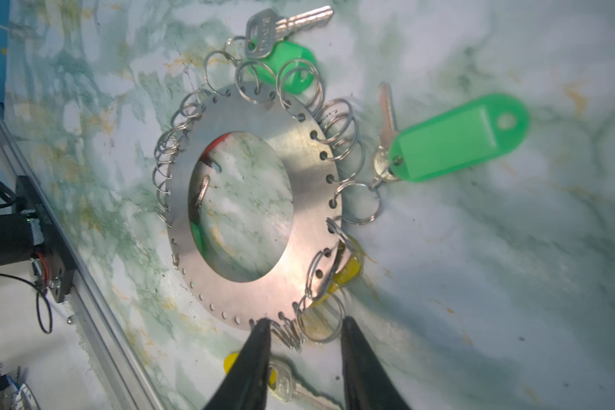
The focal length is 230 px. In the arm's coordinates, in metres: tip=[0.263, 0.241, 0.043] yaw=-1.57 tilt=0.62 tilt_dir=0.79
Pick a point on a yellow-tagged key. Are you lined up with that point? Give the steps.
Yellow-tagged key: at (278, 380)
Spot straight below the gripper: (329, 297)
Error right in the picture ≈ -0.036 m
Error up in the picture ≈ -0.057 m
Picture right, in the arm's axes = (cos(yaw), sin(yaw)) = (cos(-1.57), sin(-1.57)) = (0.001, -1.000)
Picture up, in the arm's axes = (-sin(yaw), cos(yaw)) = (1.000, 0.001)
Move = error right · picture right + error up · picture up = -0.036 · (0.001, -1.000) + (-0.057) · (1.000, 0.001) = (-0.057, 0.036) m
Target = tip + move = (0.263, 0.241) + (-0.057, 0.036) = (0.206, 0.277) m
Length of the move = √((-0.057)² + 0.036²) = 0.067 m
Lined up (within 0.02 m)? 0.067 ≥ 0.02, so no
